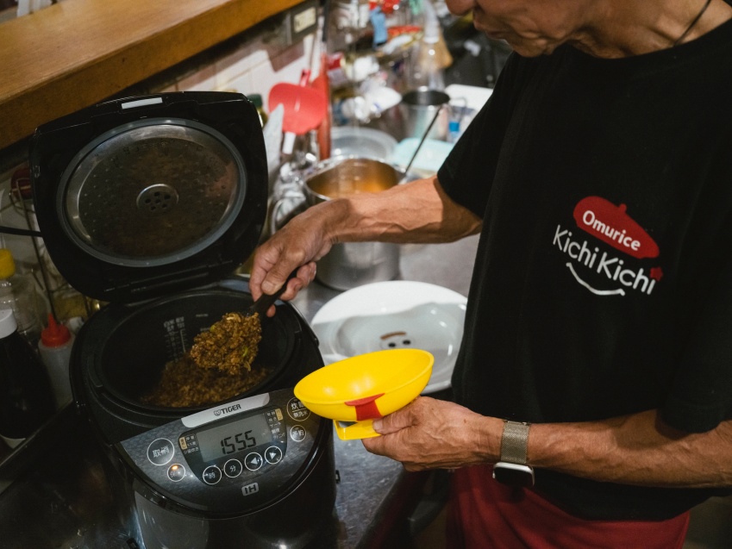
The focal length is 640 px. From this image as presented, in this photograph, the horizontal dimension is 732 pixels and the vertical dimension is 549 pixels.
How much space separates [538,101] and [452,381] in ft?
1.73

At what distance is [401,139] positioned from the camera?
2.22 metres

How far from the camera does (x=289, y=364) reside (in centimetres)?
92

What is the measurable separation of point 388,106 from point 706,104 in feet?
4.97

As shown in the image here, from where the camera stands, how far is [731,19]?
0.69 m

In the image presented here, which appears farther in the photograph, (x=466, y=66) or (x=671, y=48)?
(x=466, y=66)

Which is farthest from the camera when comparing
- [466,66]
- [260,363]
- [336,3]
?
[466,66]

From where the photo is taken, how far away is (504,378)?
1014 millimetres

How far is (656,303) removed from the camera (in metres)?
0.78

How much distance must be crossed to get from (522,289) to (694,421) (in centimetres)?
30

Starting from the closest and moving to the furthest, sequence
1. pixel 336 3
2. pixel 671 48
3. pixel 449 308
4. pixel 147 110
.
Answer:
pixel 671 48
pixel 147 110
pixel 449 308
pixel 336 3

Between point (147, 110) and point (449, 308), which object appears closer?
point (147, 110)

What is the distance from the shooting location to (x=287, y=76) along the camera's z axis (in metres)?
1.93

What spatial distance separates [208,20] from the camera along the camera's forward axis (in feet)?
4.28

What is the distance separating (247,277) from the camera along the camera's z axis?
1.13 m

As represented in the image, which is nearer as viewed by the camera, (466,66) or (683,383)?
(683,383)

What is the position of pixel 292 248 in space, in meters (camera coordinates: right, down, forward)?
(-0.13, -0.04, 1.10)

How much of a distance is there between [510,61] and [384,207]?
34cm

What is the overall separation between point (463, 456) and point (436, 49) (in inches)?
76.5

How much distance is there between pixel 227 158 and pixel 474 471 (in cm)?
73

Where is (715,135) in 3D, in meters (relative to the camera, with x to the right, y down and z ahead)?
(0.39, -0.15, 0.70)

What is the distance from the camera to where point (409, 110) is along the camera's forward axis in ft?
7.06

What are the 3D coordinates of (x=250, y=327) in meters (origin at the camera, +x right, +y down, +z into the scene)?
(-0.18, 0.08, 1.00)
